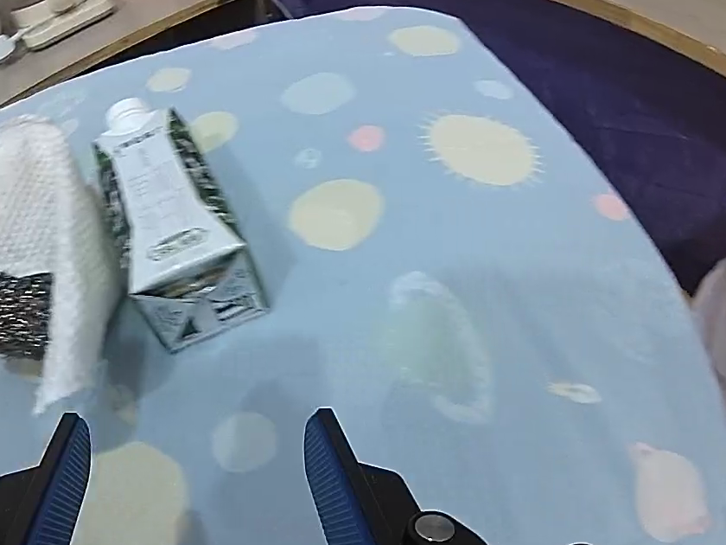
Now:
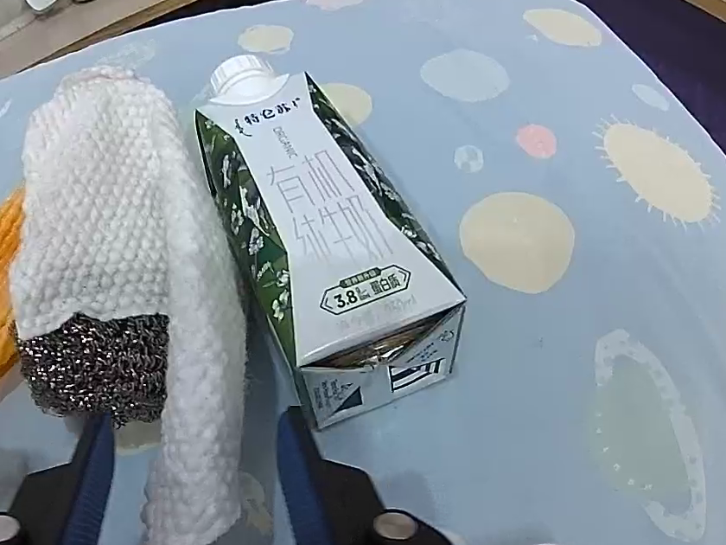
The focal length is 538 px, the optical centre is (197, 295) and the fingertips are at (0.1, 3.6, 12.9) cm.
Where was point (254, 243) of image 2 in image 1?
[117, 225]
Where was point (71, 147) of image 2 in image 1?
[1, 171]
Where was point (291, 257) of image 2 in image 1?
[134, 230]
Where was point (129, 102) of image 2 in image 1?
[41, 139]
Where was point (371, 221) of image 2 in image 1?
[188, 202]
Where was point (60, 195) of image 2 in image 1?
out of view
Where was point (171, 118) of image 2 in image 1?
[65, 148]
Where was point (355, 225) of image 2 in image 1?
[178, 206]
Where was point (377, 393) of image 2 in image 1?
[207, 322]
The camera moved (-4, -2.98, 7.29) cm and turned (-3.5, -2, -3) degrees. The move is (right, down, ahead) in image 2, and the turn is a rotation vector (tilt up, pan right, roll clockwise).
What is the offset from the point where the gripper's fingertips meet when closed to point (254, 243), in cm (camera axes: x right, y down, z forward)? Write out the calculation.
Match in image 1: (117, 225)
Lens distortion: small
Without the rotation = (117, 225) rotated by (3.5, 2, 3) degrees = (140, 188)
Shift in x = 140 − 254 = -114 px
Pixels from centre = 140 − 197 = -57 px
Depth = (focal length × move right − pixels from centre × move ahead) ÷ shift = (538 × (-4) − (-57) × 7.29) ÷ (-114) = (-2152 − (-415.53)) ÷ (-114) = -1736.47 ÷ (-114) = 15.2 cm
Right of the camera = (x − centre x) × depth ÷ focal length = (254 − 197) × 15.2 ÷ 538 = 1.6 cm
Down from the camera = (y − centre y) × depth ÷ focal length = (243 − 295) × 15.2 ÷ 538 = -1.5 cm
Offset = (right, down, depth) − fingertips = (1.6, -1.5, 15.2) − (0.1, 3.6, 12.9) = (1.5, -5.1, 2.3) cm
Between the fingers? no
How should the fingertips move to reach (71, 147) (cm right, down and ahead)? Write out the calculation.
Match in image 1: (1, 171)
Lens distortion: too large to triangulate
Depth ≈ 15.5 cm
Right of the camera ≈ -3.8 cm
Down from the camera ≈ -4.5 cm
Offset = (right, down, depth) − fingertips = (-3.8, -4.5, 15.5) − (0.1, 3.6, 12.9) = (-3.9, -8.1, 2.6) cm
Between the fingers? no
